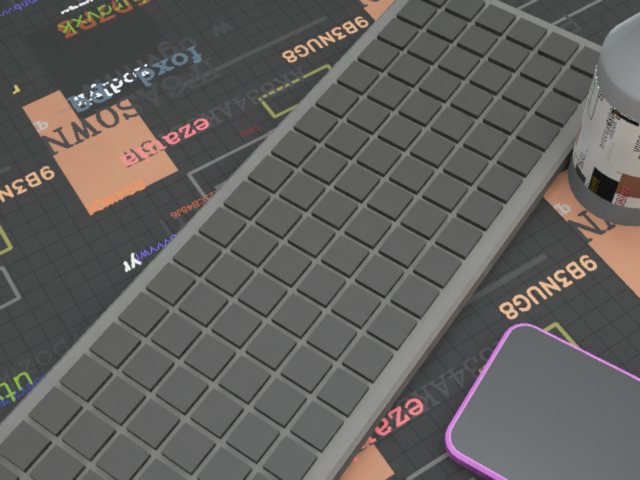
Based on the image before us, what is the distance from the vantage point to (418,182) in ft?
1.636

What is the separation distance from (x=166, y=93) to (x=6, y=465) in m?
0.221

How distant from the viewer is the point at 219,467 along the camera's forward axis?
42.1 cm

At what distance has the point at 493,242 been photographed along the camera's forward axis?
18.97 inches

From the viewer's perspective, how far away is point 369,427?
434 mm

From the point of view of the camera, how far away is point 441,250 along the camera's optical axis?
477 millimetres

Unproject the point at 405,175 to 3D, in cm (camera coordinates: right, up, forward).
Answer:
(4.1, 3.1, 50.1)

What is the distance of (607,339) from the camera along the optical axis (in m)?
0.468

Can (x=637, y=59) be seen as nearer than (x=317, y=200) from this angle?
Yes

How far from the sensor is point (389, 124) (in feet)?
1.704

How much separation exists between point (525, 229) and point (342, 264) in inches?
3.74

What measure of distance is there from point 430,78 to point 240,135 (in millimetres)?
103

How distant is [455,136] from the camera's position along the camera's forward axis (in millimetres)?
514

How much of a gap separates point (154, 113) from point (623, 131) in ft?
0.793

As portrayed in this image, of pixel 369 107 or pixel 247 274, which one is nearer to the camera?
pixel 247 274

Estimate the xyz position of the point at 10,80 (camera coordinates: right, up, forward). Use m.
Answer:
(-0.169, 0.087, 0.566)

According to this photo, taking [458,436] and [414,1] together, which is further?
[414,1]
